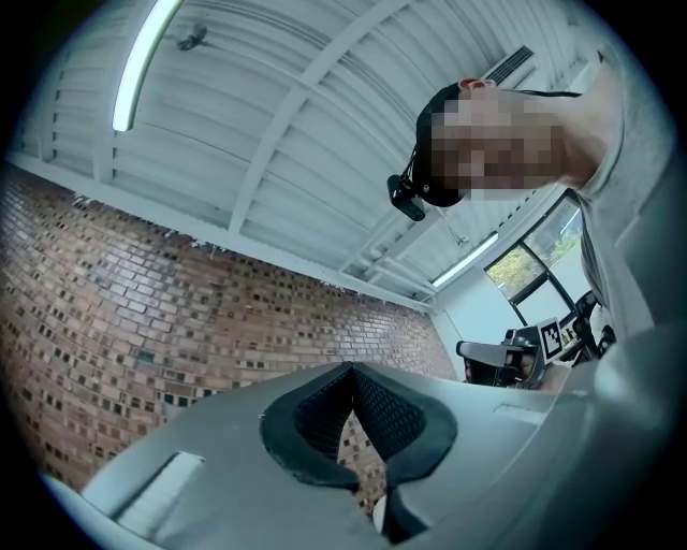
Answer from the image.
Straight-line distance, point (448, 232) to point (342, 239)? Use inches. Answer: roughly 57.0 inches
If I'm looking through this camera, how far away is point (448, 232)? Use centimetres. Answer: Point (448, 232) sits about 195.6 centimetres away.
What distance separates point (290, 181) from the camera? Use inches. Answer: 48.3 inches.
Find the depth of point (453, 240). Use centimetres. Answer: It's about 207.8 centimetres away.
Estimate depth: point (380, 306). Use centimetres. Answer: The depth is 196.9 centimetres.
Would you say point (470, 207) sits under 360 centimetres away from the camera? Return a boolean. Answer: true
